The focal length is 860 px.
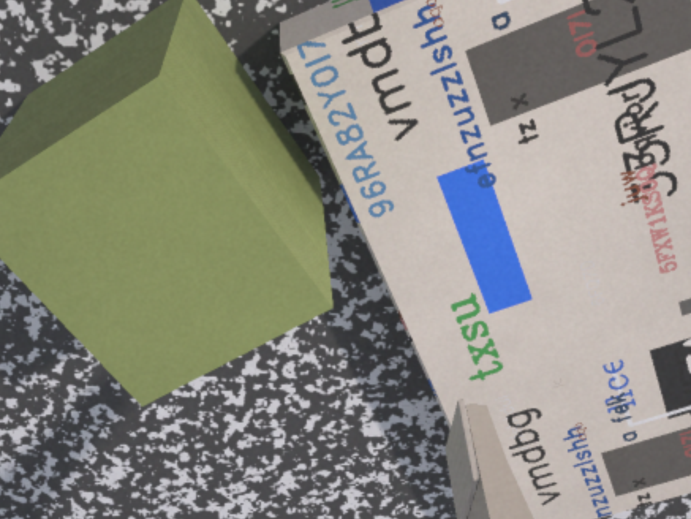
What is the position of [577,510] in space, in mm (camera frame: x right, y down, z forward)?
(67, 73, 261)

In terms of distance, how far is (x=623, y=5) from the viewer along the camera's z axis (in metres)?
0.180

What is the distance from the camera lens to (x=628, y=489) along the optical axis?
25.7 cm

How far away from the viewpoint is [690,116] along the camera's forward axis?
7.66 inches

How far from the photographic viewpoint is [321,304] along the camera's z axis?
17.2cm

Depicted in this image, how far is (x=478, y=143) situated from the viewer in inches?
7.64

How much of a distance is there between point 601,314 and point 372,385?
0.071 m

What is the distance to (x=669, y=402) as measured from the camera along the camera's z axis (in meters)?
0.240

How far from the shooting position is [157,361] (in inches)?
6.98

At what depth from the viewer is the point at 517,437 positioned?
0.798 feet

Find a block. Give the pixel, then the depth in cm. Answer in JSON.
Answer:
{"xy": [157, 204], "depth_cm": 15.8}

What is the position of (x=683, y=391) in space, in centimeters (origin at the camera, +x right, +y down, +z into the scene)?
(8.9, 3.5, 23.8)

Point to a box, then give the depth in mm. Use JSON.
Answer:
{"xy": [660, 168], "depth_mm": 201}
